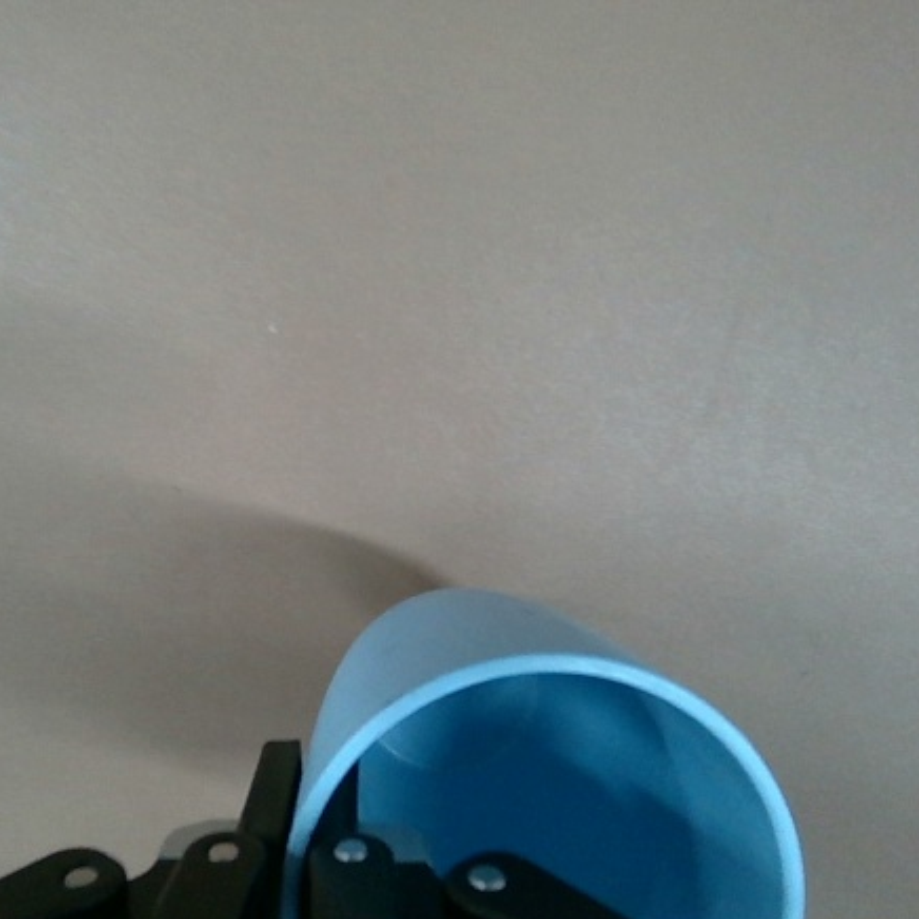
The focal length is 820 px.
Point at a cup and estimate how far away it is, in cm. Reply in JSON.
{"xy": [500, 728], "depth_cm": 23.1}
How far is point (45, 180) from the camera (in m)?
0.208
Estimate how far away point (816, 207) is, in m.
0.219
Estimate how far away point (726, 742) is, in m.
0.129
